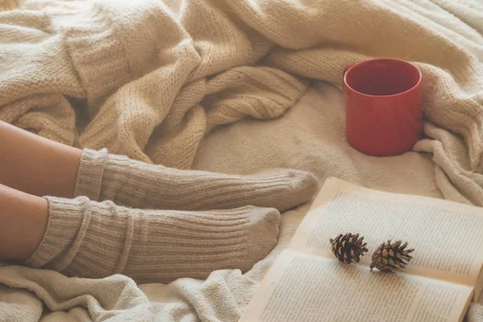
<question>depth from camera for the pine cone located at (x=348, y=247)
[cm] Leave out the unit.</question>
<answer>116.7</answer>
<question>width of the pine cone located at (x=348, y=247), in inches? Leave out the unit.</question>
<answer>1.1</answer>
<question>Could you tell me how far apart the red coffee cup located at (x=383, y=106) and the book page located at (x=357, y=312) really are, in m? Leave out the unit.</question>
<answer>0.268</answer>
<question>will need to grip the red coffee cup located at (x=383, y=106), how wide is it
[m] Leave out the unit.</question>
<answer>0.084</answer>
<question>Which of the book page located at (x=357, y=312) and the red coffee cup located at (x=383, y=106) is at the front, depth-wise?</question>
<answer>book page</answer>
